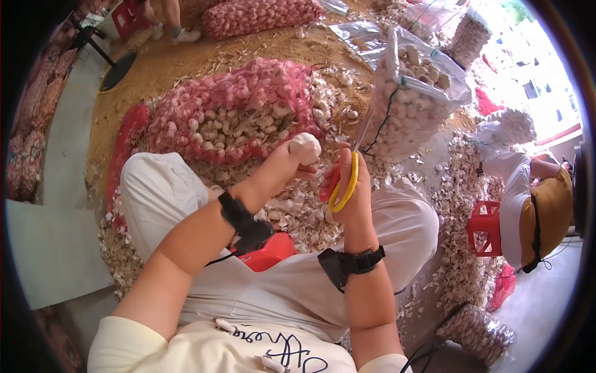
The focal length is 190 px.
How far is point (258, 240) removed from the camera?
301mm

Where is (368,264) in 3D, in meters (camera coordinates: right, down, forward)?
(0.113, 0.117, 0.272)

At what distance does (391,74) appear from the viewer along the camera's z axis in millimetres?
381

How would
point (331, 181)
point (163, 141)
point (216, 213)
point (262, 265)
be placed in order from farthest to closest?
point (163, 141) → point (262, 265) → point (331, 181) → point (216, 213)

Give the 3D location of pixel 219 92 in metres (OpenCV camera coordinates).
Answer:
(-0.297, -0.374, 0.620)

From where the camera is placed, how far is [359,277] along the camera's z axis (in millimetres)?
279

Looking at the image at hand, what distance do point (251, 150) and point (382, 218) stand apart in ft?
1.762

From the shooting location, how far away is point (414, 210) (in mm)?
340

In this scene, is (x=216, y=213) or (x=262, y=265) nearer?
(x=216, y=213)

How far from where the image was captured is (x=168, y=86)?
0.786 m

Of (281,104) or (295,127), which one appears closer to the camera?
(281,104)

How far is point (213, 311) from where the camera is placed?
0.859 feet

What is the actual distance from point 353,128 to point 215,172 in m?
0.654

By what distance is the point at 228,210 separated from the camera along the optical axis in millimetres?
286

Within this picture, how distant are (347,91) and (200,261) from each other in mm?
946

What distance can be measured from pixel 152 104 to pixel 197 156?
547 millimetres

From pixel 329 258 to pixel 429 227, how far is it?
22.4 cm

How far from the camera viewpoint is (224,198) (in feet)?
0.947

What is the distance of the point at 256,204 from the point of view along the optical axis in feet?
0.993

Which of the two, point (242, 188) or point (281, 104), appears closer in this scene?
point (242, 188)

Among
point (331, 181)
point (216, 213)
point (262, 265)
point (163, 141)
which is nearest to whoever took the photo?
point (216, 213)

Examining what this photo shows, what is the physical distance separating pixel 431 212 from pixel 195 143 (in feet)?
2.575

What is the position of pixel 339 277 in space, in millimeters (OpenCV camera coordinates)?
(72, 146, 294)
